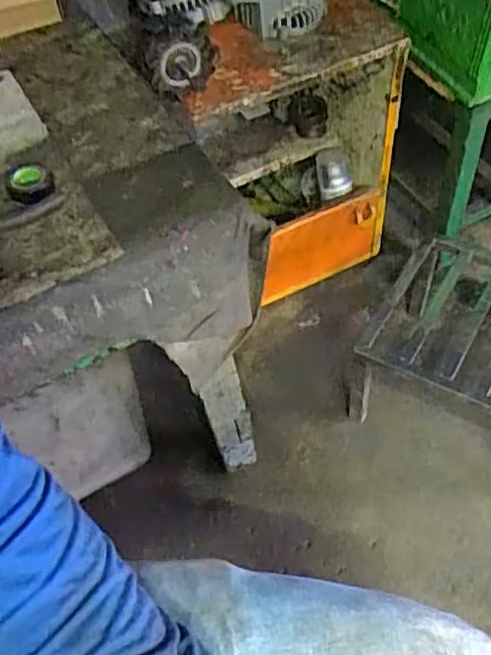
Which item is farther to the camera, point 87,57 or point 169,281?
point 87,57

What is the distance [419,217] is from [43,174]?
91.2 cm

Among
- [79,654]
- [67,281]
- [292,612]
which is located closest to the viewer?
[79,654]

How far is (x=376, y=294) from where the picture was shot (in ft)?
4.482

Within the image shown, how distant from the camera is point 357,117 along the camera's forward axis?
4.125ft

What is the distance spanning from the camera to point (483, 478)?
1091 mm

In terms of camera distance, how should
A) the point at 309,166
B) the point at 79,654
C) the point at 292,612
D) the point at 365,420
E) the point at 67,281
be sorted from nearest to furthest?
the point at 79,654 < the point at 292,612 < the point at 67,281 < the point at 365,420 < the point at 309,166

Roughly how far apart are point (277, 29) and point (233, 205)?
1.571ft

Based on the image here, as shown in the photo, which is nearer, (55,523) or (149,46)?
(55,523)

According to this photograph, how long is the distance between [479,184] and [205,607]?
46.45 inches

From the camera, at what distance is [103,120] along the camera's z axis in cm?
86.4

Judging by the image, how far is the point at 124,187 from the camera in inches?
31.09

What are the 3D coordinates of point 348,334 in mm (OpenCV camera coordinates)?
(210, 15, 1333)

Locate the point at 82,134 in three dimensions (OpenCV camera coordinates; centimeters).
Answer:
(-20.1, -23.8, 85.8)

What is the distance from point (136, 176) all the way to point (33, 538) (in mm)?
522

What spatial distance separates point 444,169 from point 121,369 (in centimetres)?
78.1

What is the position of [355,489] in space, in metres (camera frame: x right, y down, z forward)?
(0.188, 0.275, 1.100)

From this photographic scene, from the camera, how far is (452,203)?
1353 millimetres

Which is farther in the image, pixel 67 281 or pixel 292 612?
pixel 67 281

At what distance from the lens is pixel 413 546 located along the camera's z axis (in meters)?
1.049

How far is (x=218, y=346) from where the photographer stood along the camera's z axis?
838 mm

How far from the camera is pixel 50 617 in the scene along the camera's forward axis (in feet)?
1.163

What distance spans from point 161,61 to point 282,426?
0.618 meters
